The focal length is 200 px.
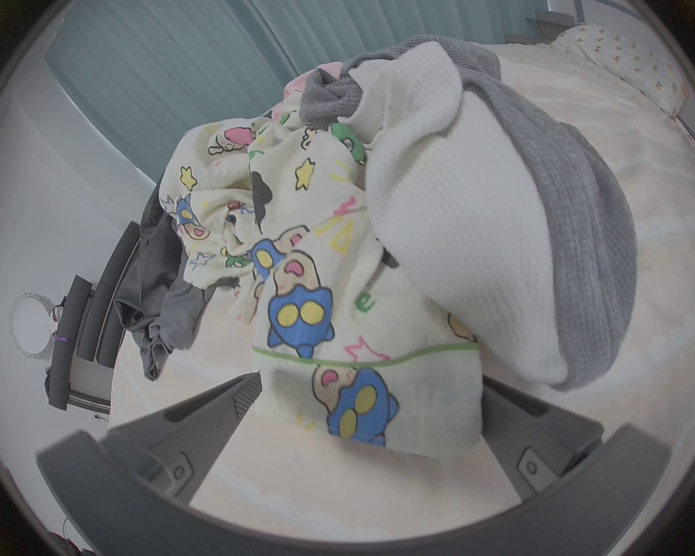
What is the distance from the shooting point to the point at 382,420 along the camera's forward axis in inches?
3.15

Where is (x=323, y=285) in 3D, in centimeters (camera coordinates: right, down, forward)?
(-1.2, 0.4, 9.9)

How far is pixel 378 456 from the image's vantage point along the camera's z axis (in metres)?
0.073

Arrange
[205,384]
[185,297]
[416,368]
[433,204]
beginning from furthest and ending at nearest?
[185,297], [205,384], [416,368], [433,204]

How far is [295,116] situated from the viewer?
16.3 cm

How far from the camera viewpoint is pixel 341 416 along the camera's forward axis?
0.287 feet

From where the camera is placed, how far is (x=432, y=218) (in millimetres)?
66

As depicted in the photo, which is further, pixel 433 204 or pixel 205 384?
pixel 205 384

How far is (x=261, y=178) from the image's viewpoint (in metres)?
0.123

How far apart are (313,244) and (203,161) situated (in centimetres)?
13.1

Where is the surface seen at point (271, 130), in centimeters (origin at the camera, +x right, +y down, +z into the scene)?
(-6.4, -12.4, 13.6)

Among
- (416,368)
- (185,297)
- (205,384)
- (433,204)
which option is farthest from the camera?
(185,297)

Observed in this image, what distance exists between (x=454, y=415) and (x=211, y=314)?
20.8cm

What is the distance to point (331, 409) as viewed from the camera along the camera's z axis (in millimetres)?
91

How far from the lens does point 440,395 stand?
7.6 cm

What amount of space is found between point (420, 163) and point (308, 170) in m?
0.078

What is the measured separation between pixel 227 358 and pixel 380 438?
0.125 metres

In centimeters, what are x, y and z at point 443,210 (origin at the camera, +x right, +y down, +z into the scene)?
(3.3, -2.3, 6.2)

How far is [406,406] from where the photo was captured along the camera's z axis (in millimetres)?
79

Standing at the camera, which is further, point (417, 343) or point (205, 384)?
point (205, 384)

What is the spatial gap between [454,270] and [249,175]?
159mm

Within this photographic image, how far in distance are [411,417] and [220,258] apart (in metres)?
0.192
